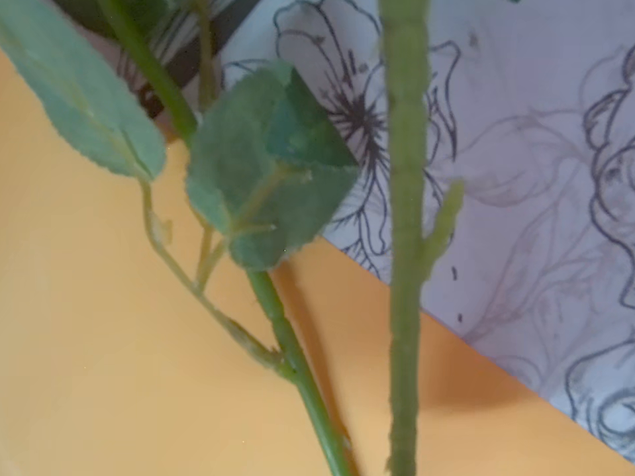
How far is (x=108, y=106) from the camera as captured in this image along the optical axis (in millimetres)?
97

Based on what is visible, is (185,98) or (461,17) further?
(185,98)

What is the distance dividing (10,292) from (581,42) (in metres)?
0.159

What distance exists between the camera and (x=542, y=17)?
92 mm

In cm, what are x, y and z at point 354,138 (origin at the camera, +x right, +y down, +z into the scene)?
(1.0, -2.2, 10.7)

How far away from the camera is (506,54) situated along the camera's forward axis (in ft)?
0.311

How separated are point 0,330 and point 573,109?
16.3 cm

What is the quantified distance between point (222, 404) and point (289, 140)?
2.83 inches

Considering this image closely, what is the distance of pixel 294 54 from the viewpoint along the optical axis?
11.0 cm

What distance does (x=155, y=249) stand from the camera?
0.126 metres

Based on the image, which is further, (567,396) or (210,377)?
(210,377)

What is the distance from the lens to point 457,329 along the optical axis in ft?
0.344

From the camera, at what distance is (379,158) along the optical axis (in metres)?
0.106

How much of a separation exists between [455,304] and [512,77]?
0.164 ft

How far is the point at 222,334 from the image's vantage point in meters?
0.125

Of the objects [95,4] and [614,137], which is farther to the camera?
[95,4]

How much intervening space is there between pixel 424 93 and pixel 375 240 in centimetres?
3.4

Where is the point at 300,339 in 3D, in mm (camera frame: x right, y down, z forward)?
(-3, 25, 118)

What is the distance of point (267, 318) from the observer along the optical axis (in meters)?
0.119

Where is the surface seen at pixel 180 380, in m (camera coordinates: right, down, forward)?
(-0.036, 0.037, 0.130)

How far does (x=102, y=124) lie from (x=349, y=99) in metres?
0.051
